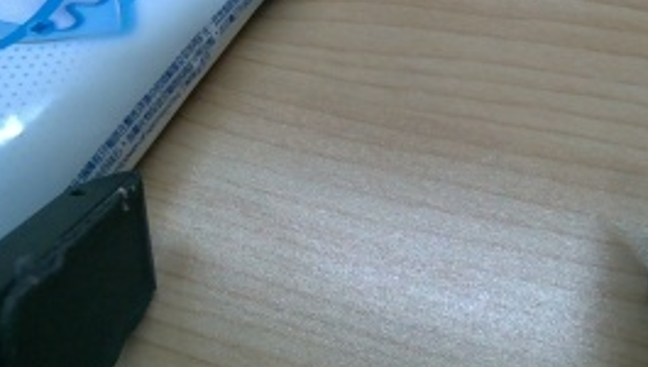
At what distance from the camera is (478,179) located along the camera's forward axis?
0.353ft

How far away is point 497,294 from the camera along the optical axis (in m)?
0.098

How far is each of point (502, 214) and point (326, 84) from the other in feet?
0.155

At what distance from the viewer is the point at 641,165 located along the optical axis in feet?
0.350

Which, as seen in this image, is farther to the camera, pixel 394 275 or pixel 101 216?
pixel 394 275

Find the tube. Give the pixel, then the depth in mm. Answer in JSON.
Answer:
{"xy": [57, 77], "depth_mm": 91}

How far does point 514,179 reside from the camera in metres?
0.107

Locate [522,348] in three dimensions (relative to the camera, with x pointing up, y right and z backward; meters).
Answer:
(-0.029, 0.035, -0.094)

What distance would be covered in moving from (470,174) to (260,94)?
0.161ft

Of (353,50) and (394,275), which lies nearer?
(394,275)

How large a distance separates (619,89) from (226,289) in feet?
0.311

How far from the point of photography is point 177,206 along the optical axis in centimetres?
10.9

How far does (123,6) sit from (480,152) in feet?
0.248

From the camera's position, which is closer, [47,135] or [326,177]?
[47,135]

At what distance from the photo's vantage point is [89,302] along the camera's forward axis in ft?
0.227

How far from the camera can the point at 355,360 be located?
95 mm

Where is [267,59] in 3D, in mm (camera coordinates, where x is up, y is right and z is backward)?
(29, -13, -123)

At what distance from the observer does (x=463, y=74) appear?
0.118 m
